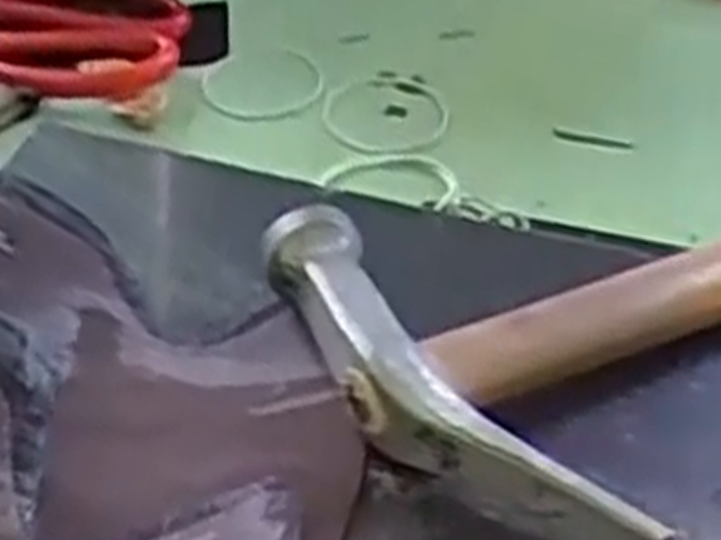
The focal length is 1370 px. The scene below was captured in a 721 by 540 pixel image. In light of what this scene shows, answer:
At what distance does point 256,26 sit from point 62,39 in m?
0.085

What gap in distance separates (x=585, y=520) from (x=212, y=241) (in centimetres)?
15.8

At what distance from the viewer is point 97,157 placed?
0.458 metres

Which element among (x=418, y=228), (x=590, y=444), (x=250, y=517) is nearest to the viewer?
(x=250, y=517)

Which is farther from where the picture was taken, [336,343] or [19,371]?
[336,343]

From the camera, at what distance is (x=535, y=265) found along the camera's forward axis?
1.443ft

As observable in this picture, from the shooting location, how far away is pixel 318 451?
0.352m

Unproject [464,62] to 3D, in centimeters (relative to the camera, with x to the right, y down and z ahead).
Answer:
(4.5, -9.0, 59.0)

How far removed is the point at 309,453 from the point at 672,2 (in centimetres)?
38.3

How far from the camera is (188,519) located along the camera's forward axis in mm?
322

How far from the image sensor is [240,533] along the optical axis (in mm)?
321

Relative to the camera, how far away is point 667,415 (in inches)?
14.92

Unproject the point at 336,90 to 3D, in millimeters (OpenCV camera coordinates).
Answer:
(-10, -75, 568)

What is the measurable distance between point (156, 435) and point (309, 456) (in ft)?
0.128

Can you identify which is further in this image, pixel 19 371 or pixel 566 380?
pixel 566 380

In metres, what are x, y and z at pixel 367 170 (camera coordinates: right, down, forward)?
(0.003, -0.038, 0.516)

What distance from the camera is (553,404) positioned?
371 millimetres

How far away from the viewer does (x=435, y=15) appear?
630mm

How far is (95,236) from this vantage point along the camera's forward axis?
0.406 m

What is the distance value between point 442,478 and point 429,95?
0.828 feet

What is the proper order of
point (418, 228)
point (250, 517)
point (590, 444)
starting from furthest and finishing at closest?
point (418, 228)
point (590, 444)
point (250, 517)

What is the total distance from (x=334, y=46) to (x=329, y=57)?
0.016 meters
